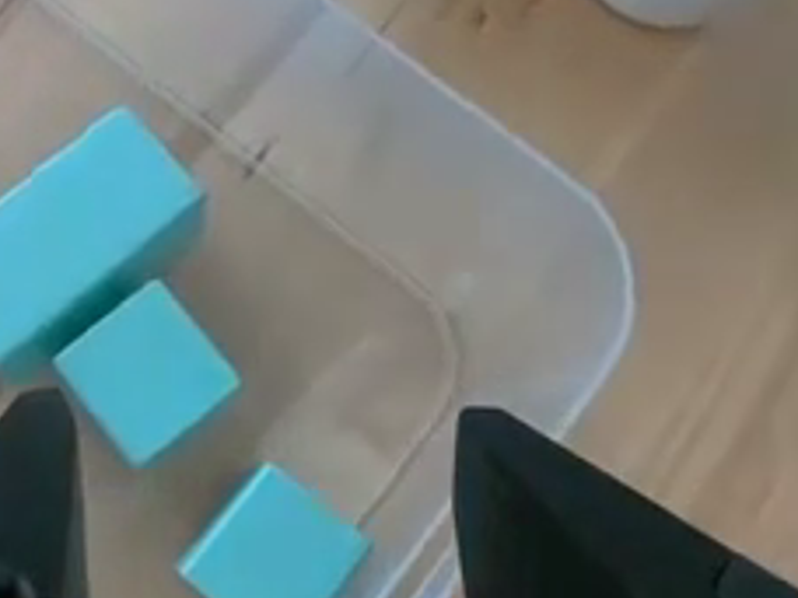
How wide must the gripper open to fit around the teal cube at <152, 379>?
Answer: To fit around the teal cube at <152, 379>, the fingers should spread 3.0 cm.
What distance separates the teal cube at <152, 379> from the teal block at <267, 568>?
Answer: distance from the teal cube at <152, 379> to the teal block at <267, 568> is roughly 4.6 cm
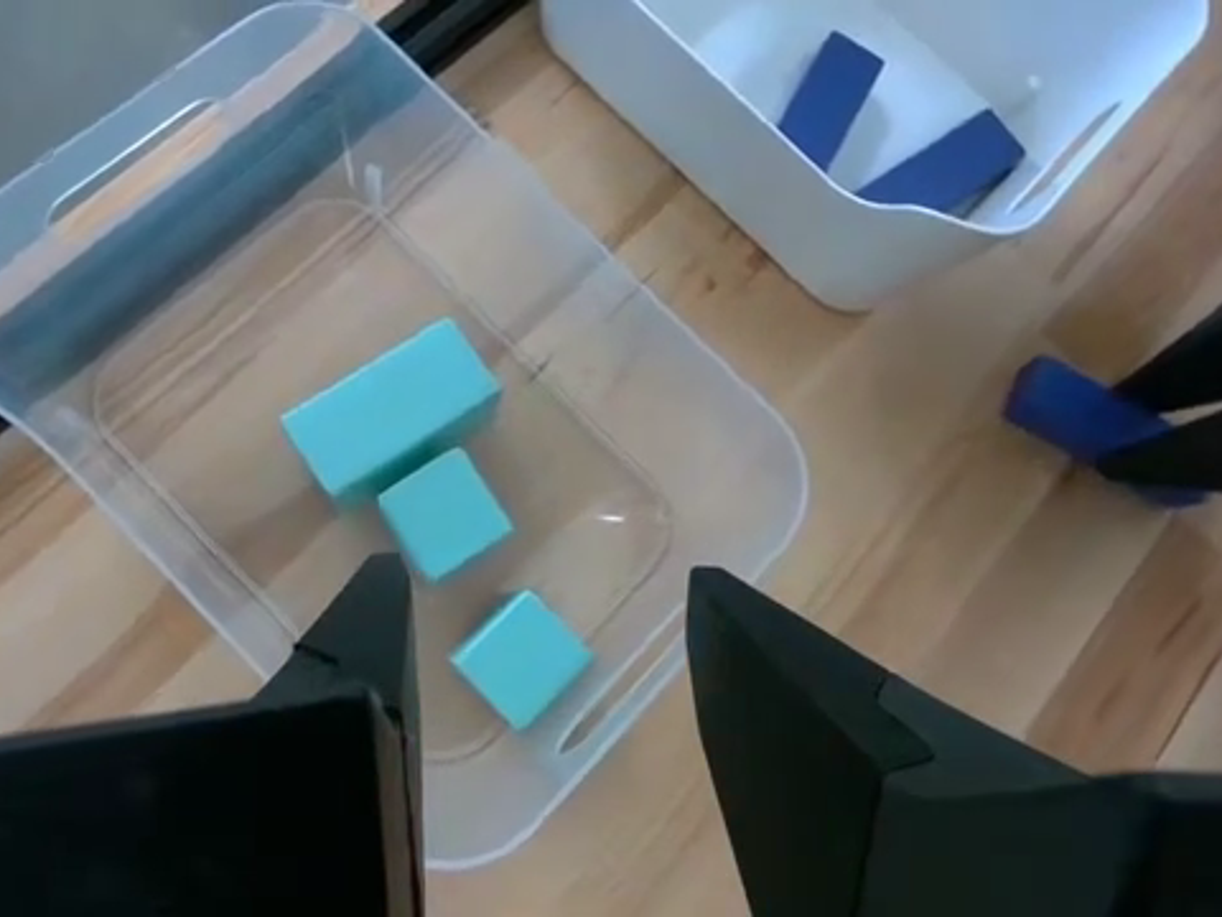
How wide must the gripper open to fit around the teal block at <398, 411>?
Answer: To fit around the teal block at <398, 411>, the fingers should spread 3.2 cm.
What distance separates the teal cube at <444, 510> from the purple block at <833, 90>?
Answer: distance from the teal cube at <444, 510> to the purple block at <833, 90> is roughly 21.9 cm
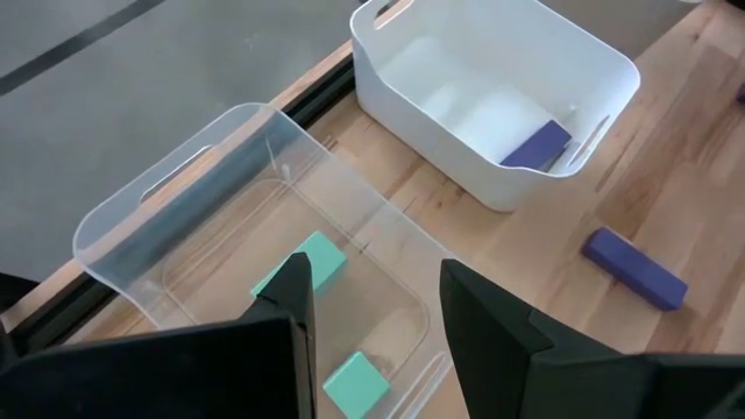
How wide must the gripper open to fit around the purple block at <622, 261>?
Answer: To fit around the purple block at <622, 261>, the fingers should spread 2.7 cm.
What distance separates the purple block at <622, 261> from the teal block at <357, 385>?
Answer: distance from the purple block at <622, 261> to the teal block at <357, 385> is roughly 22.5 cm
